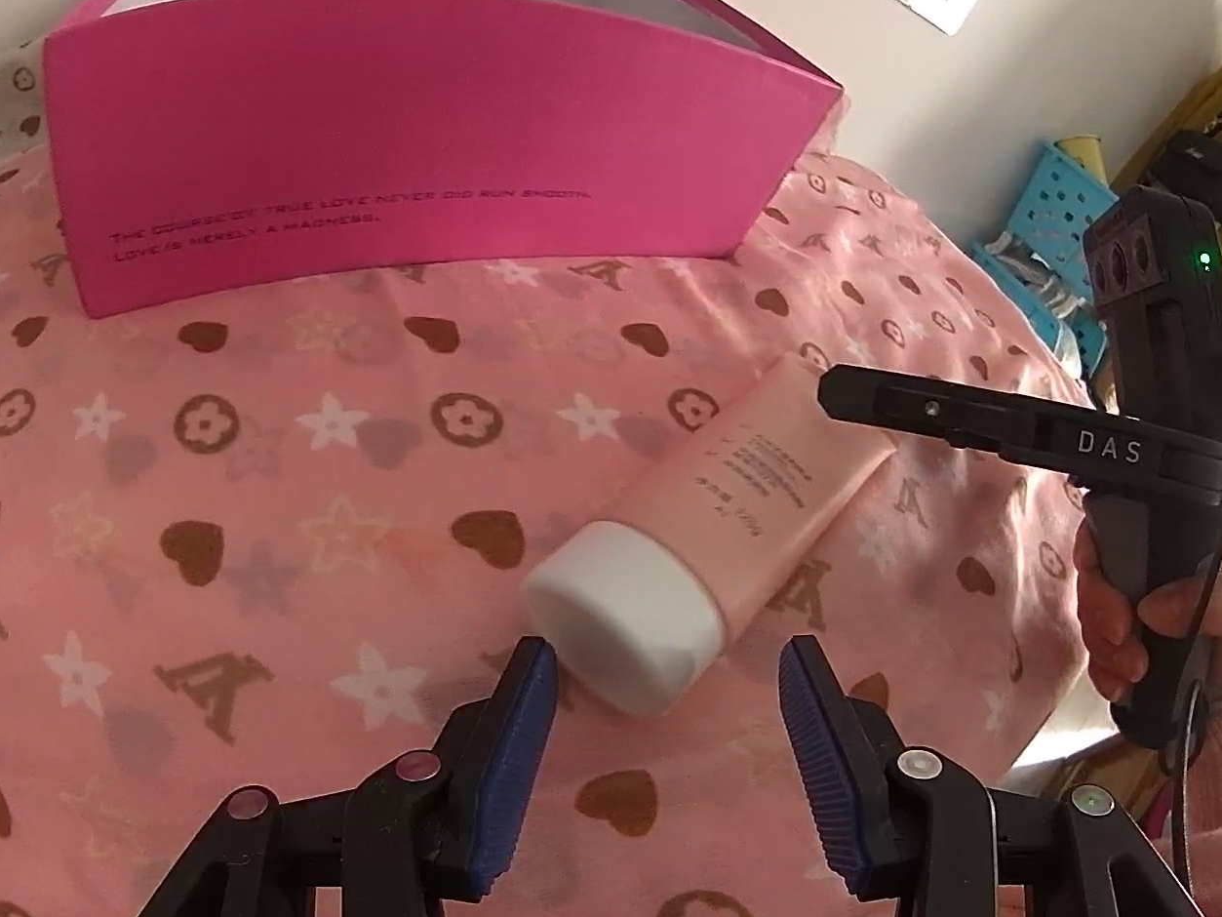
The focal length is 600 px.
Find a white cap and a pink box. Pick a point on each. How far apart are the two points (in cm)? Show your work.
White cap: at (632, 622), depth ~ 11.8 cm
Pink box: at (280, 99), depth ~ 11.4 cm
Offset in the image plane ~ 17.0 cm
Depth offset = 11.8 - 11.4 = 0.4 cm
Total distance = sqrt(offset in the image plane**2 + depth offset**2) = sqrt(17.0**2 + 0.4**2) = 17.0 cm
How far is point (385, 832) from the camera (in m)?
0.06
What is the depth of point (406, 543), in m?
0.14
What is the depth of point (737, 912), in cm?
11.4
